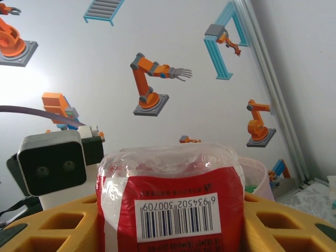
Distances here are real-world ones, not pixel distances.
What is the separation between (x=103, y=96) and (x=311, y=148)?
0.77 metres

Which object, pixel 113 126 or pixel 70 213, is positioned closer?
pixel 70 213

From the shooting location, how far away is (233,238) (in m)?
0.06

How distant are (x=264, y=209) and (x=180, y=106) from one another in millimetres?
619

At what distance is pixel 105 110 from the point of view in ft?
2.11

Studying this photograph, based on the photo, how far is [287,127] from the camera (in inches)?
29.17

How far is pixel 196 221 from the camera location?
61 mm

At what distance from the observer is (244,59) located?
69.5cm

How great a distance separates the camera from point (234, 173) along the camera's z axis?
0.07 m

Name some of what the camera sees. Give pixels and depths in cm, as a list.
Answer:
- bottle (172,210): 6.1 cm

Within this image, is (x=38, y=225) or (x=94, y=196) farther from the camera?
(x=94, y=196)

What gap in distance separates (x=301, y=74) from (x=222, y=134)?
1.029 feet

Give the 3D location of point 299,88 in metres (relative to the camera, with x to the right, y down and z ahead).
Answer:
(0.440, -0.122, 0.686)

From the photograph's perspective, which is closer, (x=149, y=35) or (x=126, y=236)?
(x=126, y=236)

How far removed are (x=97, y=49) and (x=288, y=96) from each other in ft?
2.17

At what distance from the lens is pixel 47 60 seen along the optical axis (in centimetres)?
59.1

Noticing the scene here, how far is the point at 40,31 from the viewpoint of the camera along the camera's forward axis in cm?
57.6

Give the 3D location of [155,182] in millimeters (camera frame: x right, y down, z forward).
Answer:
(-4, 17, 62)
